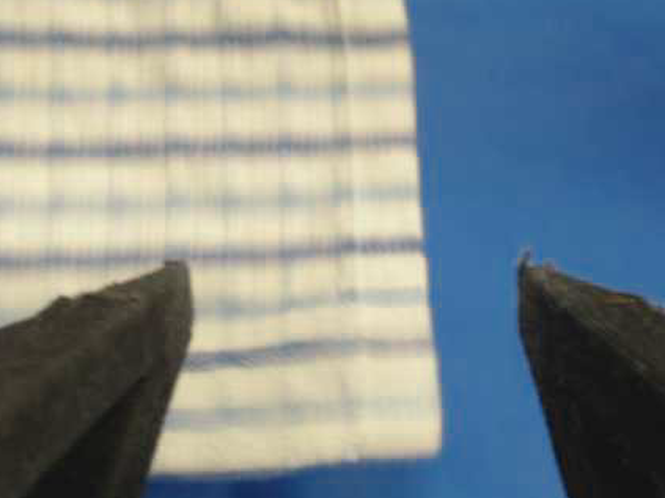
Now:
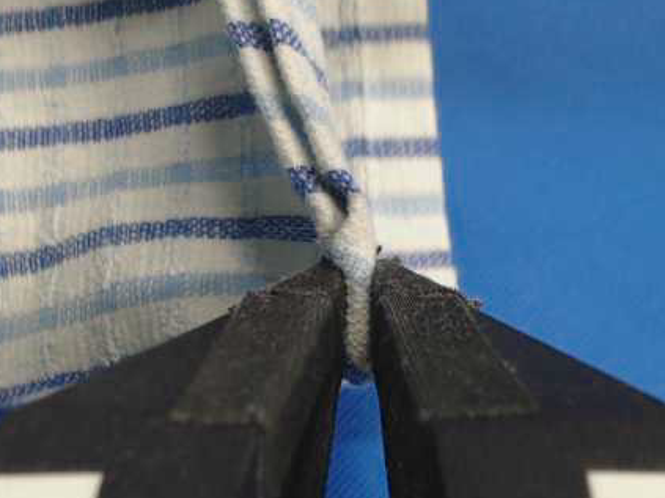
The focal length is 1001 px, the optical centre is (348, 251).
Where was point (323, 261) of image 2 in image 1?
moved
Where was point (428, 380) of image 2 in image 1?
on the gripper
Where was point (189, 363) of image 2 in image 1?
on the gripper
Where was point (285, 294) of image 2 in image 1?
on the gripper
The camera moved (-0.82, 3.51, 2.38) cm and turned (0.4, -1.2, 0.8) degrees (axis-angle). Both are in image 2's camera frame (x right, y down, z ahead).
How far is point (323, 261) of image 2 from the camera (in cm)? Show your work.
Same point in image 1: it moved, so can't triangulate
Estimated depth ≈ 14.4 cm
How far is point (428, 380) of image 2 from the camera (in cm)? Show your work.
Same point in image 1: it moves with the camera, so can't triangulate
Estimated depth ≈ 9.6 cm
